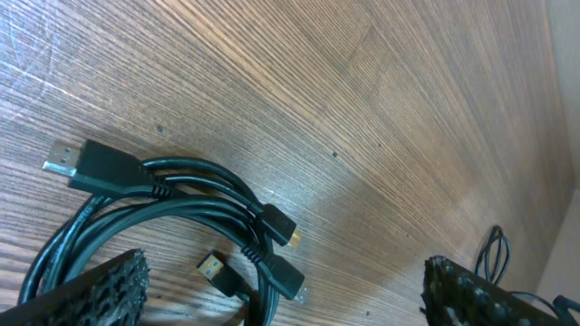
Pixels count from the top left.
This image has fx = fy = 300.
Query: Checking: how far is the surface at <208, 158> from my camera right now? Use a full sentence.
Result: The estimated depth of the surface at <208, 158> from the camera is 0.169 meters.
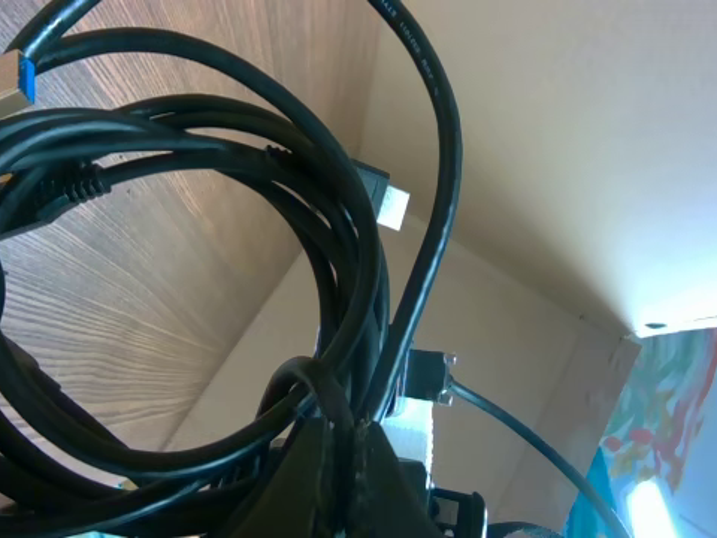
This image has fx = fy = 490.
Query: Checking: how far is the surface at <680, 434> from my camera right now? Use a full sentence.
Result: The estimated depth of the surface at <680, 434> from the camera is 2.375 meters.
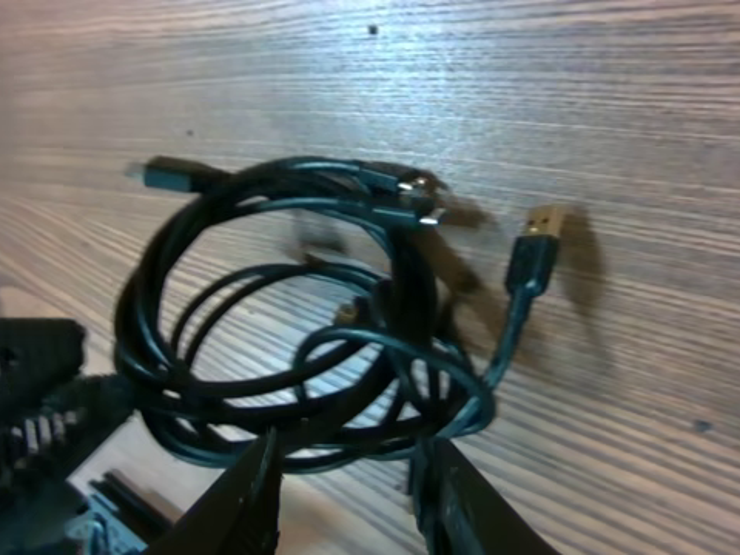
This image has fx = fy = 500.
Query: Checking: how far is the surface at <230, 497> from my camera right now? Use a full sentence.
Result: The estimated depth of the surface at <230, 497> from the camera is 0.067 meters.
